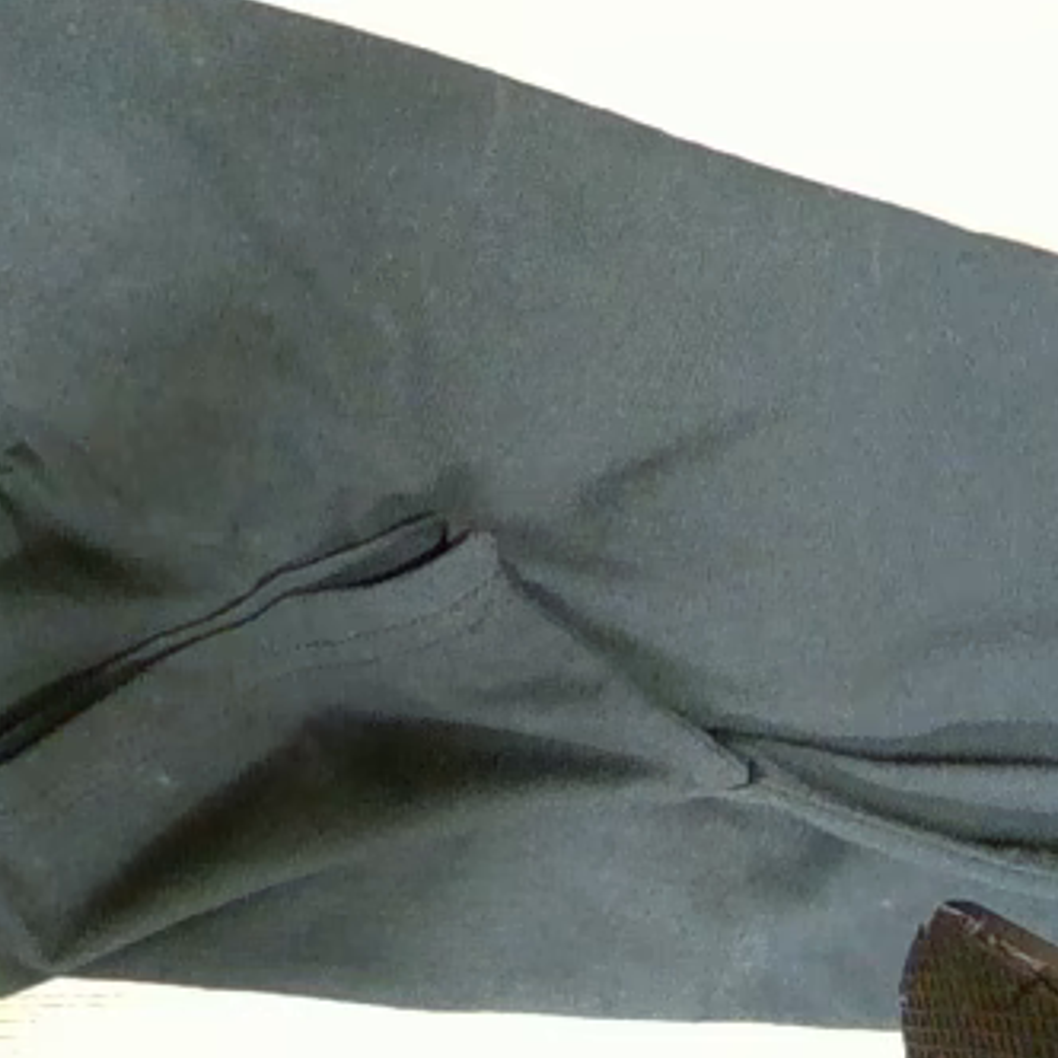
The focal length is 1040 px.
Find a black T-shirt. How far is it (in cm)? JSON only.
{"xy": [565, 565], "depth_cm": 24.6}
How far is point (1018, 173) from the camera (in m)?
0.238
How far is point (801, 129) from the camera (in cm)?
23.3
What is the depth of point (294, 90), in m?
0.225
